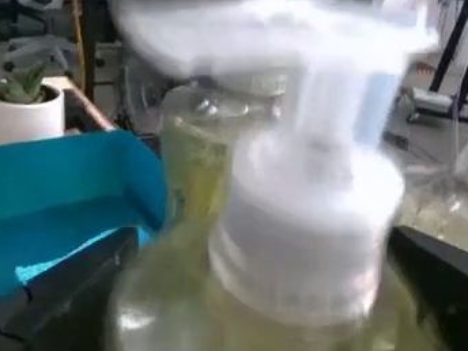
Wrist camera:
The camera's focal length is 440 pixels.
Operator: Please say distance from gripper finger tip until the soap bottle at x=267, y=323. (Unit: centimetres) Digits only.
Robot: 4.1
